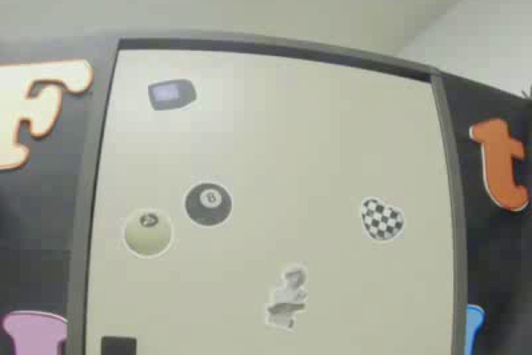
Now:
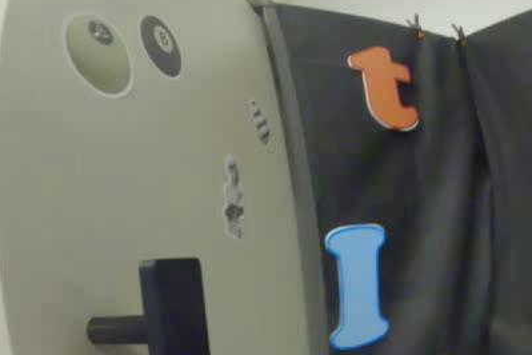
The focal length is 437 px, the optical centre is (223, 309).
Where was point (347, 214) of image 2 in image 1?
hidden
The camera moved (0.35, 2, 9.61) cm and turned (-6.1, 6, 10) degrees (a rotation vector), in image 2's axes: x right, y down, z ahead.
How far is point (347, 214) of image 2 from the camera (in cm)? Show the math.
Same point in image 1: hidden, so can't triangulate
Depth by eye ≈ 41.0 cm
